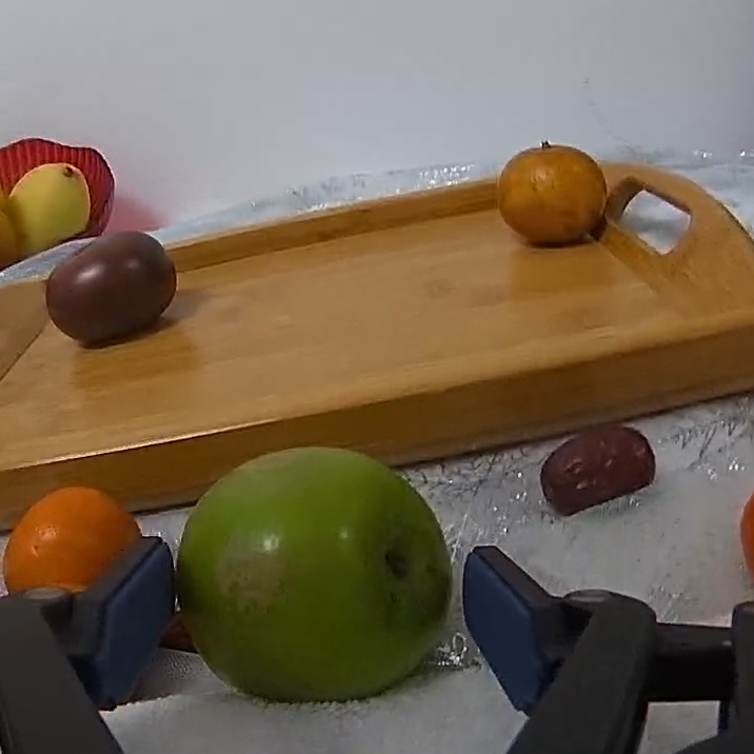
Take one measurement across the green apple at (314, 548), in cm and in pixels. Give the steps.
True size ≈ 4.8 cm
Endpoints: (312, 446), (319, 701)
Size in the image = sqrt((319 - 312)^2 + (701 - 446)^2) = 255 px
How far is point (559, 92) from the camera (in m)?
0.722
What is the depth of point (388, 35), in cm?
72.1
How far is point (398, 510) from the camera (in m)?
0.137
